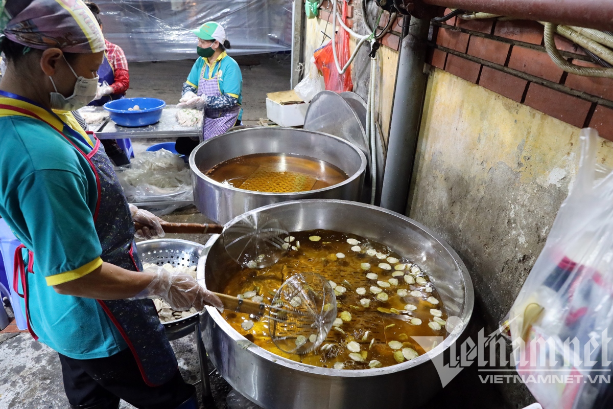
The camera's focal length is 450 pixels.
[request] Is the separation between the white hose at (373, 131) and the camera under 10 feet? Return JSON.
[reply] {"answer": true}
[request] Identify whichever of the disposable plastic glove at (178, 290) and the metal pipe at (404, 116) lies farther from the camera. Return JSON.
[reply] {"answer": "metal pipe"}
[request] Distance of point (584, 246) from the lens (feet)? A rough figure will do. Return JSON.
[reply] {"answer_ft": 3}
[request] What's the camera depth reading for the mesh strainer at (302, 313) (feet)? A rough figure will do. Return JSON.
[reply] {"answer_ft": 4}
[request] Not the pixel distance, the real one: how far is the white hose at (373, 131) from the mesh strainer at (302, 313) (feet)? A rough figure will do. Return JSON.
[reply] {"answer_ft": 3}
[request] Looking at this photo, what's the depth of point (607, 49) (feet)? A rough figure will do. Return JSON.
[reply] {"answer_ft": 3}
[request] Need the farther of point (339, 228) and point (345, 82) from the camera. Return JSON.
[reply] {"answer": "point (345, 82)"}
